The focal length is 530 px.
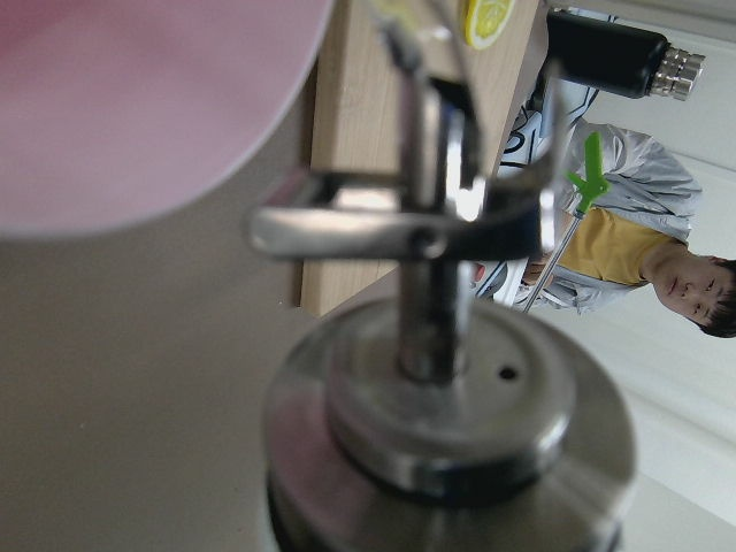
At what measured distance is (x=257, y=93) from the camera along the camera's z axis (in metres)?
0.084

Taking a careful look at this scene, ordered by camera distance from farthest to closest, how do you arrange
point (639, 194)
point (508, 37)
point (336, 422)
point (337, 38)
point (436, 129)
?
point (639, 194) > point (508, 37) > point (337, 38) > point (336, 422) > point (436, 129)

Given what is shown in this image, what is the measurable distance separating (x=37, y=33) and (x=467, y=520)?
13.5 centimetres

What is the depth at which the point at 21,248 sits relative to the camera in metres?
0.184

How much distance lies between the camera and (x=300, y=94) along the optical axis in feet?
0.875

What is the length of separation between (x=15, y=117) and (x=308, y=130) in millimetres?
209

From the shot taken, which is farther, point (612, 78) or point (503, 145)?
point (612, 78)

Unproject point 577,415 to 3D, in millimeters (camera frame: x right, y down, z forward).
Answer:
(58, 39, 148)

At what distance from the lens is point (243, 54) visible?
8.6cm

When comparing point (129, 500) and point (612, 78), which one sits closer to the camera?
point (129, 500)

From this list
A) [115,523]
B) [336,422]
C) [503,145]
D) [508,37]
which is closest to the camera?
[336,422]

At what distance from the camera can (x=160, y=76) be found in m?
0.089

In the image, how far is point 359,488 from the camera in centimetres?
13.0

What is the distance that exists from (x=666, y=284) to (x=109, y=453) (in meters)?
1.481

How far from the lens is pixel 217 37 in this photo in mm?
88

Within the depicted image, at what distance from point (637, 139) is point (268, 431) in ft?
4.967

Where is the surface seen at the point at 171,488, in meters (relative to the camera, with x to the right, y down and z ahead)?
(-0.119, 0.129, 0.320)

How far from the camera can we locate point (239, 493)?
1.291 feet

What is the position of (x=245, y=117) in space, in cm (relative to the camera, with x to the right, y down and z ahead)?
(-1.9, -2.4, 8.3)

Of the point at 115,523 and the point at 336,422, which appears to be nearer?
the point at 336,422

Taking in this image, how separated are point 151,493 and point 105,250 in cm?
16.6

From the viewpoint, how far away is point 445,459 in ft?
0.404

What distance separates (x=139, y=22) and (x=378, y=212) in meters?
0.061
